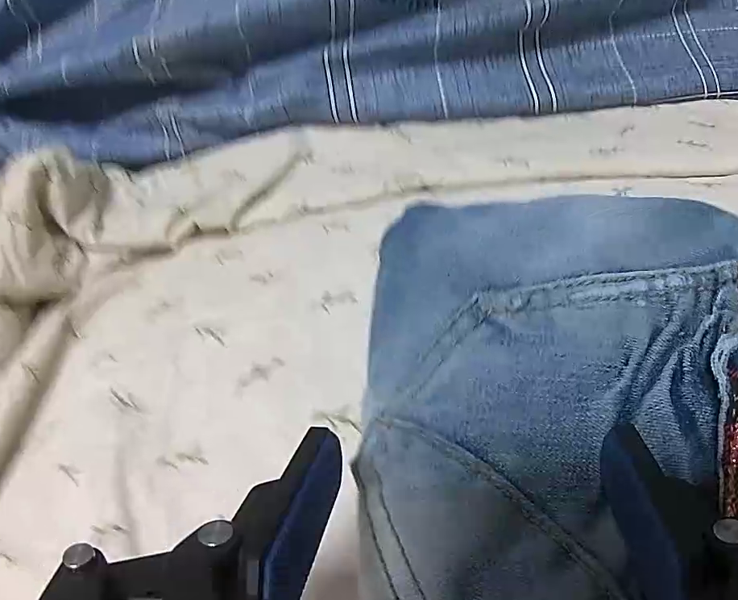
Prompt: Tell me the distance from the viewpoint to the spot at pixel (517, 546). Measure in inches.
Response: about 3.8 in

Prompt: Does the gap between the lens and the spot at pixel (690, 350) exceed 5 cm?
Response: yes

